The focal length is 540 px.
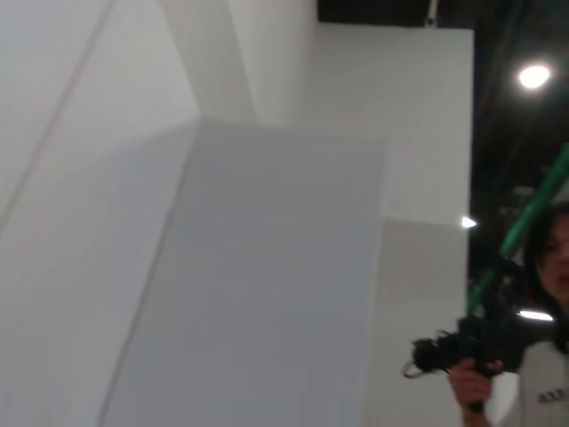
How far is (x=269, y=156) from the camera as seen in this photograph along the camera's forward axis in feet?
3.448

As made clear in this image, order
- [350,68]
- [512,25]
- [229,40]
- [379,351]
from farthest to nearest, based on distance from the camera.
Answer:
1. [512,25]
2. [350,68]
3. [379,351]
4. [229,40]

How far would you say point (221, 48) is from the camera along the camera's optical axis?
123.3 centimetres

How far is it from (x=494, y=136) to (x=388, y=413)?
3.216 metres

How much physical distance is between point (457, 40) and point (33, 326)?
2277mm

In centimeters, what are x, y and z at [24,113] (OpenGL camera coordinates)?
(-26.9, 10.9, -57.8)

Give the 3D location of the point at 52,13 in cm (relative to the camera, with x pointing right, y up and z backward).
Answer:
(-25.2, 22.7, -61.2)

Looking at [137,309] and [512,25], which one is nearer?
[137,309]

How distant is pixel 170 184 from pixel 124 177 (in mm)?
172

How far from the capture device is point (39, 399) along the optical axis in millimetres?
656

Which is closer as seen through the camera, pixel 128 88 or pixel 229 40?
pixel 128 88

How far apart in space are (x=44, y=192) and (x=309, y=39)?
206.7 cm

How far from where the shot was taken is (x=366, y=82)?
236.8 cm

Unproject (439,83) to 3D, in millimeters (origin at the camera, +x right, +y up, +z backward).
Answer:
(685, 566, -2321)

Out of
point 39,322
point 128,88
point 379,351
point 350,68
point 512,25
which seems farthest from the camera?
point 512,25

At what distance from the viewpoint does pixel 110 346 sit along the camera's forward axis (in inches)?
32.26

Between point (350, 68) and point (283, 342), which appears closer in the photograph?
point (283, 342)

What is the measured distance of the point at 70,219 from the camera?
0.682 metres

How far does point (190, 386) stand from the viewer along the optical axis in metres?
0.840

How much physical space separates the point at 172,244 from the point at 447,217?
134.8 centimetres

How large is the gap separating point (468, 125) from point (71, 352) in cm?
189.8

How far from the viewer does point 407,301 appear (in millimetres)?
1904

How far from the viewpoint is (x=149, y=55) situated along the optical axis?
86.2cm
